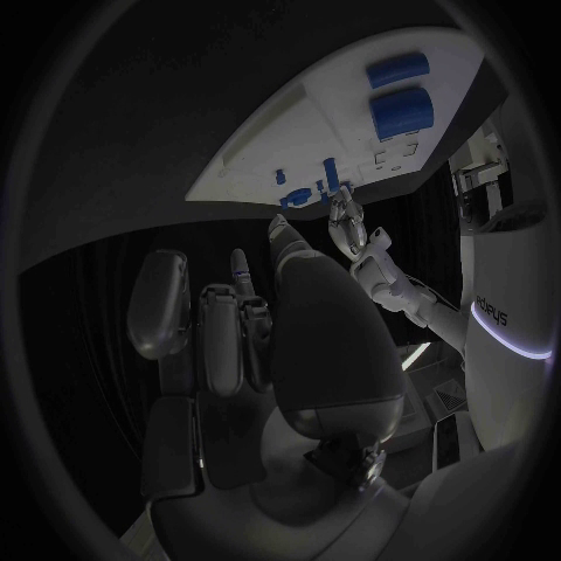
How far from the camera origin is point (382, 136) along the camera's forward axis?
10.8 centimetres

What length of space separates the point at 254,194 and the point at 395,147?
0.851 ft

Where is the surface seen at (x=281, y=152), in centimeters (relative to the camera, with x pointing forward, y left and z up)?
(15.6, -0.5, 11.6)

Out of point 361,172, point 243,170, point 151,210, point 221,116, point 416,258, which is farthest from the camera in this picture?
point 416,258

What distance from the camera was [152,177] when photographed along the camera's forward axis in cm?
14.1

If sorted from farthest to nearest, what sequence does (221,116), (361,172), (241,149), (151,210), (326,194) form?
(326,194)
(361,172)
(151,210)
(241,149)
(221,116)

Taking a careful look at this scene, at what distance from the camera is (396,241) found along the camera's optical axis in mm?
1127

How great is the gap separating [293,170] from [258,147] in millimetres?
83

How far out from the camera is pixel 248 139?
0.13 m

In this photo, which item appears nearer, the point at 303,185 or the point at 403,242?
the point at 303,185

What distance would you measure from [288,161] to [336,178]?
0.225ft

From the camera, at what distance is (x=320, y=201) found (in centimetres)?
50.6

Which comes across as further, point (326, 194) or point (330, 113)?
point (326, 194)

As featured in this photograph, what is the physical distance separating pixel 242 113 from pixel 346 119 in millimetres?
112

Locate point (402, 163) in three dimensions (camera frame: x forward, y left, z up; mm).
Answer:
(221, -253, 188)

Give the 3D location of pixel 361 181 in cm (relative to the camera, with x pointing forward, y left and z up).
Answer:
(33.4, -21.5, 19.9)

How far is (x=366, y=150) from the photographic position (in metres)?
0.19

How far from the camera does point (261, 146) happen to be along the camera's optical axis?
0.14 m

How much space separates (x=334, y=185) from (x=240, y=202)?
22.1cm

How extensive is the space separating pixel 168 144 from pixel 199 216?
0.752 ft

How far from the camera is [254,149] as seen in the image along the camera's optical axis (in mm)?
138

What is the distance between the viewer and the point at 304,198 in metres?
0.35

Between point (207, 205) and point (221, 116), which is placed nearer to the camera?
point (221, 116)
